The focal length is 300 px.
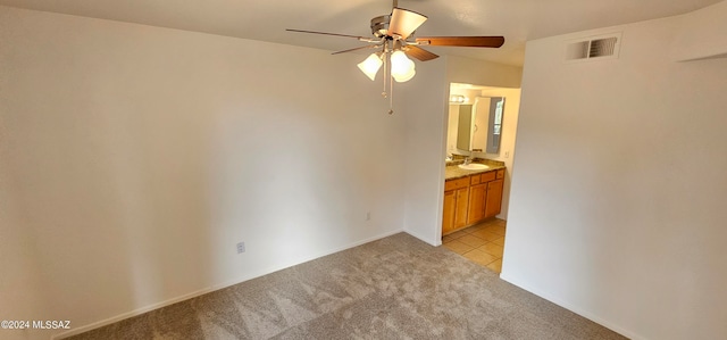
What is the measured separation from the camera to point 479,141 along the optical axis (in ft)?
16.0

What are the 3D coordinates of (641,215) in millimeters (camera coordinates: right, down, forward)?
(2052, 336, 2195)

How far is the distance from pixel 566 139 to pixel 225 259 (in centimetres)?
331

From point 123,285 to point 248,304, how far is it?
1.00 m

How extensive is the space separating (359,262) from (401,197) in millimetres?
1180

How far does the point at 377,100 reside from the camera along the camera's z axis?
3672 millimetres

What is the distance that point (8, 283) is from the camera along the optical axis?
5.73ft

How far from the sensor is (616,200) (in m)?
2.30

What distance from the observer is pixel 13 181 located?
77.3 inches

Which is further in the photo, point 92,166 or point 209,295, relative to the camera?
point 209,295

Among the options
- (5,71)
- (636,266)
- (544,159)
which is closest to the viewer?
(5,71)

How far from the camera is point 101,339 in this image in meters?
2.28

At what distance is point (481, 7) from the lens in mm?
1830

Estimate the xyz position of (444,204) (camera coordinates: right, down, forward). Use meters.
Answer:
(1.09, 0.46, 4.00)

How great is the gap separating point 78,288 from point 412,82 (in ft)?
12.5

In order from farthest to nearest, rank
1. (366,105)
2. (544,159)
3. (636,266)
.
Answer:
(366,105)
(544,159)
(636,266)

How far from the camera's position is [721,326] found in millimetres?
1940

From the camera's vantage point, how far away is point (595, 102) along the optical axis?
2.33m

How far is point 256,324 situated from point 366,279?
113 centimetres

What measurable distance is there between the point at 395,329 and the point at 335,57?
2699 millimetres

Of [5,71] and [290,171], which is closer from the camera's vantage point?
[5,71]

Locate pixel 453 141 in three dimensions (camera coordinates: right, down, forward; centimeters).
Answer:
(155, -49, 509)

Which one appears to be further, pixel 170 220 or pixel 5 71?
pixel 170 220
